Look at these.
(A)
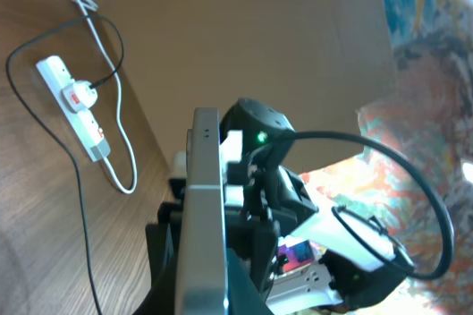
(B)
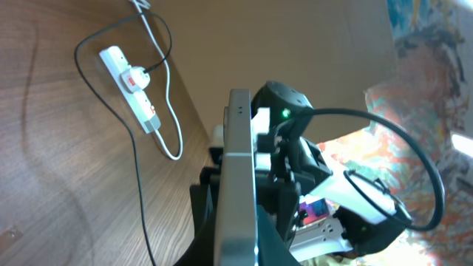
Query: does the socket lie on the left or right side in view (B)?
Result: Left
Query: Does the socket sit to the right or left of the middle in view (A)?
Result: Left
